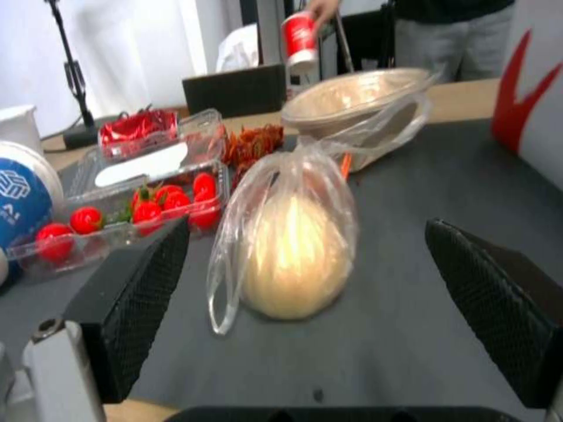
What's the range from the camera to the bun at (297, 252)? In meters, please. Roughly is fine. ~0.18 m.
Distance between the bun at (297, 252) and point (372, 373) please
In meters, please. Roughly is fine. ~0.07 m.
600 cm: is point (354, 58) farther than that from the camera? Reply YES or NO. NO.
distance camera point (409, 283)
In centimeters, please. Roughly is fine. ~20 cm.
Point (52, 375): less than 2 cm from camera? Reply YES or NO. NO.
